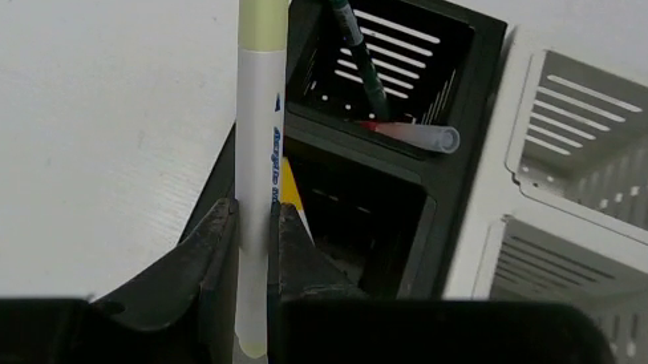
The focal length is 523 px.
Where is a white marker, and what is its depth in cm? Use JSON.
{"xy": [260, 98], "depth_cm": 13.8}
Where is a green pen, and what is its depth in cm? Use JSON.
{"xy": [346, 32], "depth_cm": 28.0}
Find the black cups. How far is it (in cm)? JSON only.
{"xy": [392, 153], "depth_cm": 23.5}
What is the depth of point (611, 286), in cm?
24.5
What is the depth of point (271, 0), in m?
0.13
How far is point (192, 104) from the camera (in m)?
0.38
